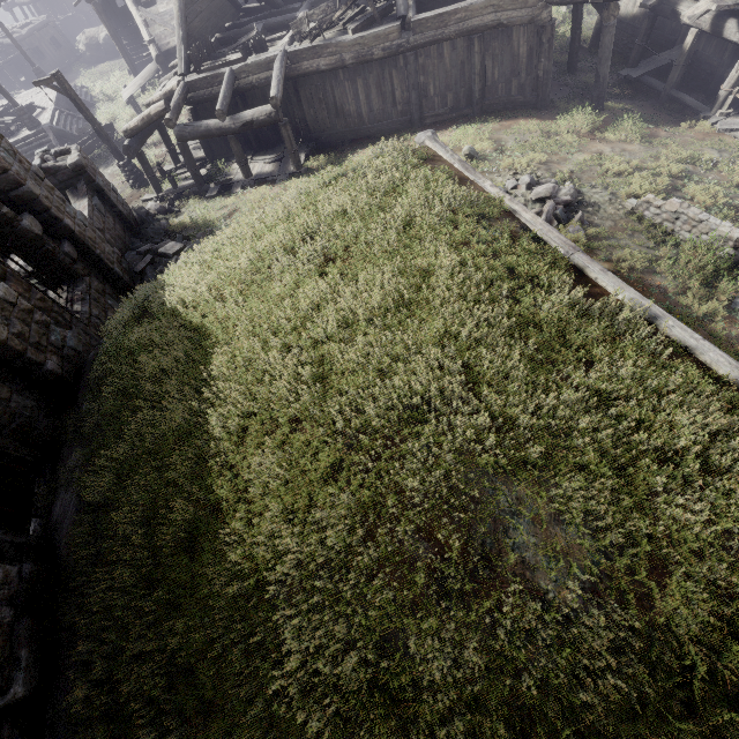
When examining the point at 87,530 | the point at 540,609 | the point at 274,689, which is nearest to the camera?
the point at 540,609

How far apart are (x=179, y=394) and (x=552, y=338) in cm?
405

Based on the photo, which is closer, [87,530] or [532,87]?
[87,530]

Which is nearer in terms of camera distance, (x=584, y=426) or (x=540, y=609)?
(x=540, y=609)

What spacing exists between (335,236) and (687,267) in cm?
827

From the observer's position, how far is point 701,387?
10.3 ft

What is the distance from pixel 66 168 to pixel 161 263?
4636mm

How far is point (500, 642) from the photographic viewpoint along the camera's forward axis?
2.62 meters

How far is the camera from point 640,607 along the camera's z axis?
2543 mm

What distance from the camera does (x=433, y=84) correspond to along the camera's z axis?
14.4 m

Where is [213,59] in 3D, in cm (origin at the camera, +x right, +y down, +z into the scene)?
(-672, -1332, 1588)

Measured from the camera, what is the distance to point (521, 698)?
8.04ft

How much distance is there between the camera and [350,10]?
14.6 metres

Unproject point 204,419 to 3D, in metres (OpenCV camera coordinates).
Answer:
(-1.79, 0.55, 4.02)

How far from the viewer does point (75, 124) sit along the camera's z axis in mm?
24641

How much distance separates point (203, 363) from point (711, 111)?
62.3ft

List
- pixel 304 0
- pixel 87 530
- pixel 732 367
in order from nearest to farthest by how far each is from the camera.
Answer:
pixel 732 367 < pixel 87 530 < pixel 304 0

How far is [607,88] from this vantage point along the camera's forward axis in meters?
16.3

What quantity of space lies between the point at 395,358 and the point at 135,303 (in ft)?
16.8

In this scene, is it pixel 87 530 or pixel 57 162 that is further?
pixel 57 162

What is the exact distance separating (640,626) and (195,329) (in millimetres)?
5244

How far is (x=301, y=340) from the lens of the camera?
4098 millimetres

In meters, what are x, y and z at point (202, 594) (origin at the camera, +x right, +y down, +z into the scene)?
(-1.45, 1.95, 3.20)
